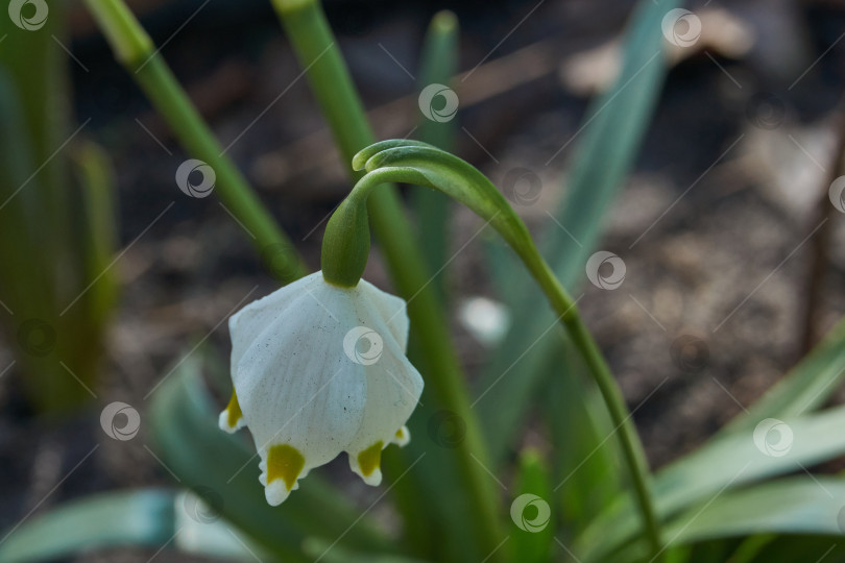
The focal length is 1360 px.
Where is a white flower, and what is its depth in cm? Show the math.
Position in the image: (320, 378)
Opposite edges: (281, 502), (362, 280)
Apparent size = √((362 - 281)² + (502 - 280)²) = 236 px
Physical size ≈ 2.3 cm
Depth = focal length · physical size / apparent size = 1360 · 2.3 / 236 = 13.3 cm
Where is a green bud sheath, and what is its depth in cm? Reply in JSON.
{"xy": [346, 243], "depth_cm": 13.2}
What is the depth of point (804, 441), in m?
0.185
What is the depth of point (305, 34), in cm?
18.3
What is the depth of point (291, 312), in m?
0.135
